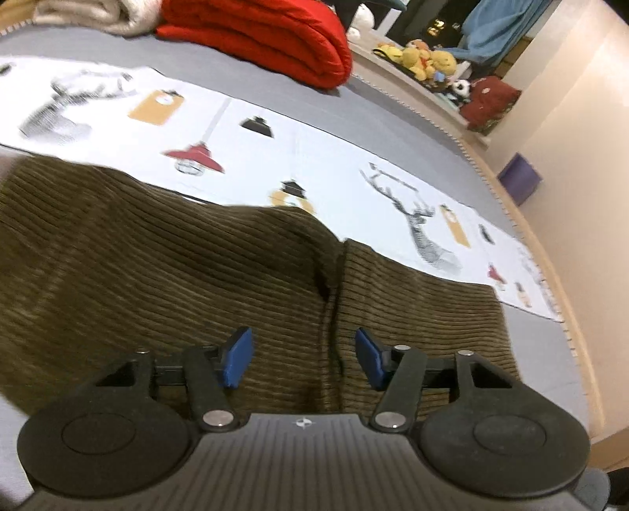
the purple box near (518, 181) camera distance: 1.164 m
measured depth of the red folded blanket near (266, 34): 0.591 m
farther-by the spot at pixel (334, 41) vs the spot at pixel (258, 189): 0.267 m
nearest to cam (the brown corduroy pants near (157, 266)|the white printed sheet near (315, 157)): the brown corduroy pants
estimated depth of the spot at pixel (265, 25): 0.567 m
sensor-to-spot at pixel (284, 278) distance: 0.246 m
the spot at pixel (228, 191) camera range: 0.318 m
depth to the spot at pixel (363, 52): 1.042 m
